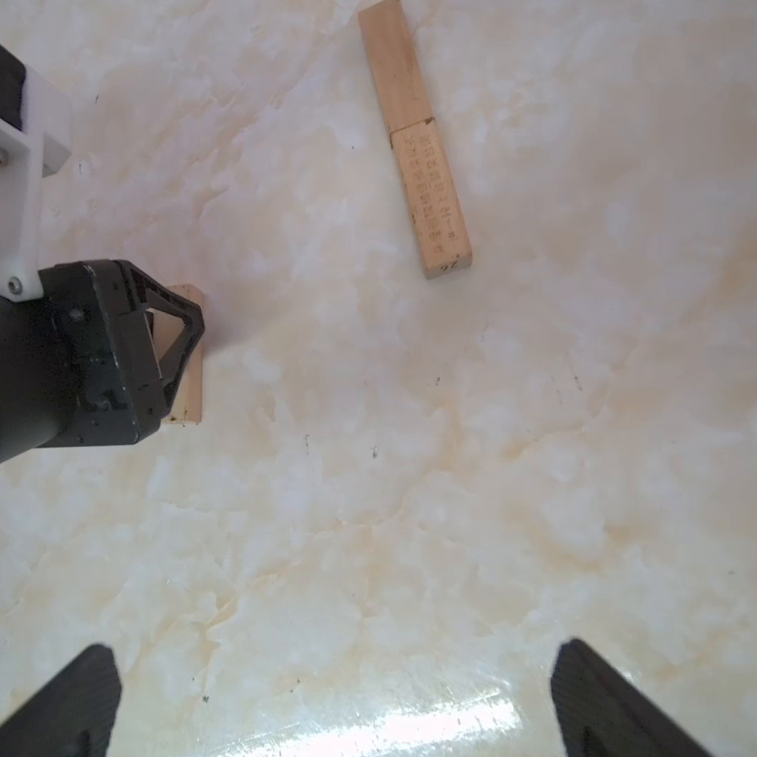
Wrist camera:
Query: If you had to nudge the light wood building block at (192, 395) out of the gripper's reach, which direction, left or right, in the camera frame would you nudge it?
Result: left
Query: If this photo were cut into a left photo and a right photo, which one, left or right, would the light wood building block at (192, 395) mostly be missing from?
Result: right
